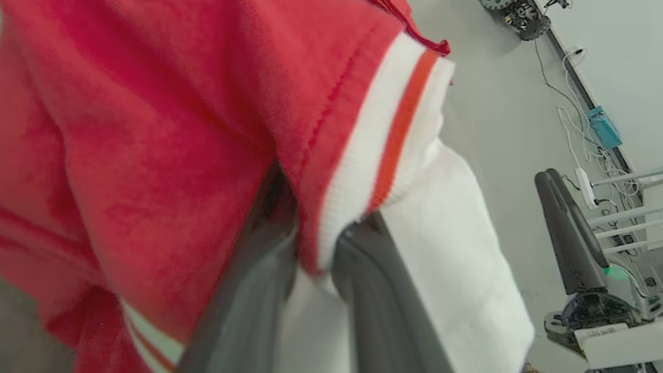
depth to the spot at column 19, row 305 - 17.1cm
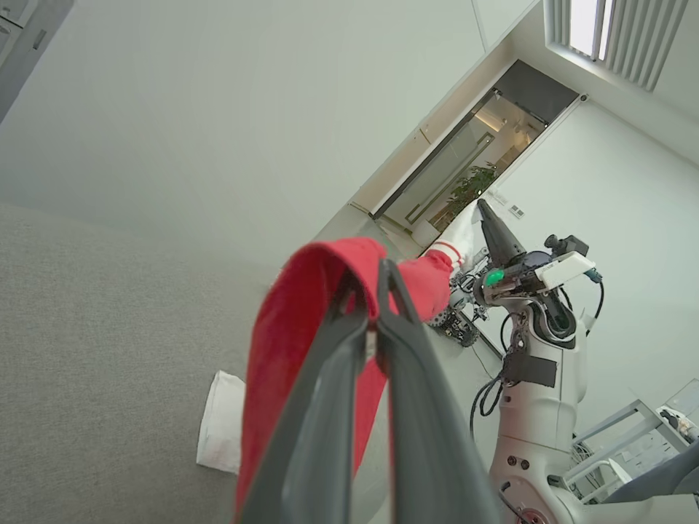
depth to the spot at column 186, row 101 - 76.3cm
